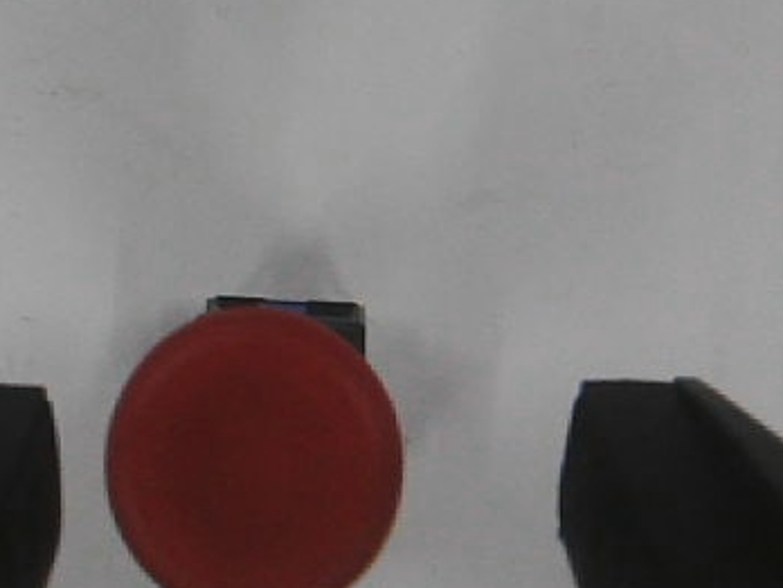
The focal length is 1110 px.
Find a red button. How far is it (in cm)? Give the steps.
Location: (255, 440)
Edge pixels: (106, 464), (401, 464)
Size in the image = 401 - 106 = 295 px
Actual size ≈ 3.8 cm
Distance = focal length × actual size / size in the image = 1110 × 3.8 / 295 = 14.3 cm
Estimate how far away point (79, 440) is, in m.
0.218
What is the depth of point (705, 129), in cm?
22.3
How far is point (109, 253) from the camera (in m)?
0.221
